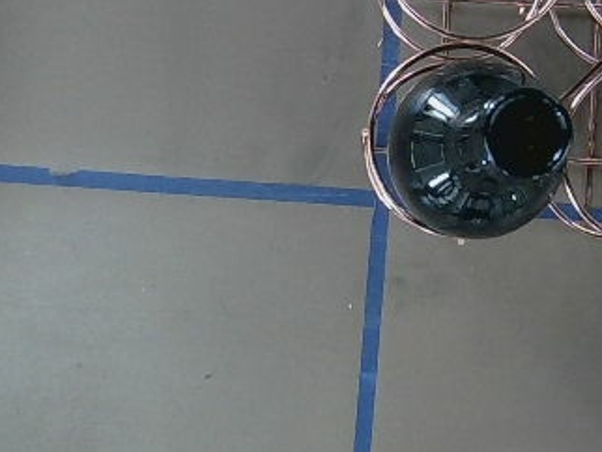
Is the spot at [215, 372] at less than 0.2 metres from the camera? No.
In this picture, how far from the camera is the spot at [311, 34]? Tell me briefly. That's 0.492 metres.
The spot at [184, 198] is how far from the camera? Tell me briefly. Around 0.502 metres.
From the camera, how far is the spot at [578, 430]? Tell me briefly. Approximately 0.489 metres.
Camera-to-spot at [307, 6] range? Tell me briefly. Around 0.491 metres.
Depth of the spot at [352, 182] from the viewer? Tell me briefly. Approximately 0.494 metres.
